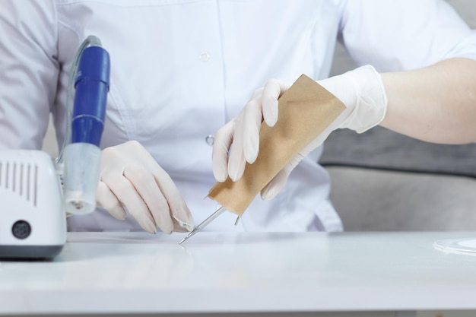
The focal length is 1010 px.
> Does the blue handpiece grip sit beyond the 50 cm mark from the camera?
yes
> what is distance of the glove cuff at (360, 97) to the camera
109.3 cm
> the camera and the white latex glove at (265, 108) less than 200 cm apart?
yes
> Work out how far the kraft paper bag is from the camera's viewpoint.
94.1 cm
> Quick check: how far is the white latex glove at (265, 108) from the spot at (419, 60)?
38.5 cm
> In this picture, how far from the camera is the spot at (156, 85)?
121.1 cm
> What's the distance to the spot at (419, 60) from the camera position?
128.0 cm
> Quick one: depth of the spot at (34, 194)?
82.7 cm
